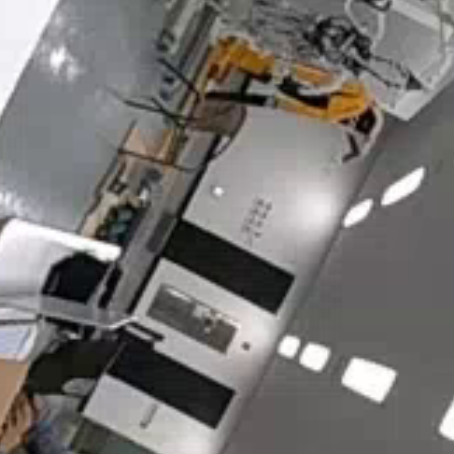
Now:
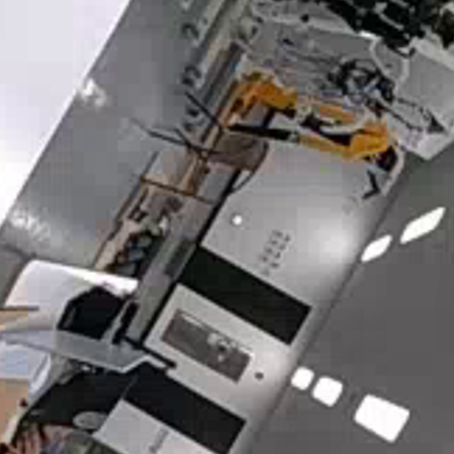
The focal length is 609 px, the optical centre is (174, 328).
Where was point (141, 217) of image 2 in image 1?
[121, 189]
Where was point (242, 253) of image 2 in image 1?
[224, 224]
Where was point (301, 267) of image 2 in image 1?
[283, 235]
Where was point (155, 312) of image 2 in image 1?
[139, 288]
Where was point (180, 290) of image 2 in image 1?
[164, 264]
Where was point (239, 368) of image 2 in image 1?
[226, 340]
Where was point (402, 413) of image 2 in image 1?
[390, 374]
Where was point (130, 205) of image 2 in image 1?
[109, 178]
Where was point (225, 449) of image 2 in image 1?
[216, 421]
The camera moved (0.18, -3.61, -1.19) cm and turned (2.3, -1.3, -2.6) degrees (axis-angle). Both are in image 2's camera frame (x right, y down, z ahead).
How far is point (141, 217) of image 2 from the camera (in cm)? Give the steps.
Same point in image 1: (121, 189)
Lens distortion: small
With the camera's turn undone = (121, 189) rotated by (-2.3, 1.3, 2.6) degrees = (141, 213)
Parallax in y = 213 − 217 = -4 px, too small to triangulate
Estimated depth ≈ 494.9 cm
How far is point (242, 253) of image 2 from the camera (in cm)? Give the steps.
Same point in image 1: (224, 224)
Lens distortion: small
With the camera's turn undone = (224, 224) rotated by (-2.3, 1.3, 2.6) degrees = (242, 251)
Parallax in y = 251 − 253 = -2 px, too small to triangulate
Estimated depth ≈ 1065.1 cm
